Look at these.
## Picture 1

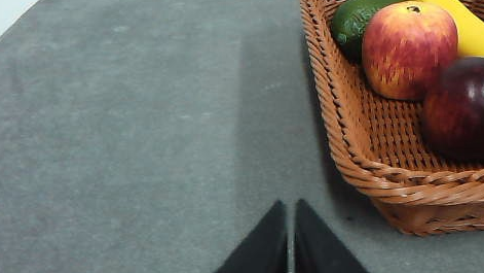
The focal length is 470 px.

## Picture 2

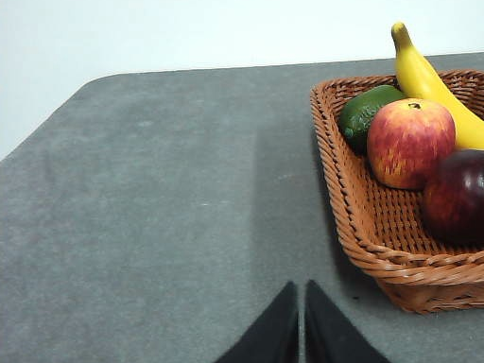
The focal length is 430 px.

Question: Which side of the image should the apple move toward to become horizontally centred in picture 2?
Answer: left

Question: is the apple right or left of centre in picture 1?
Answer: right

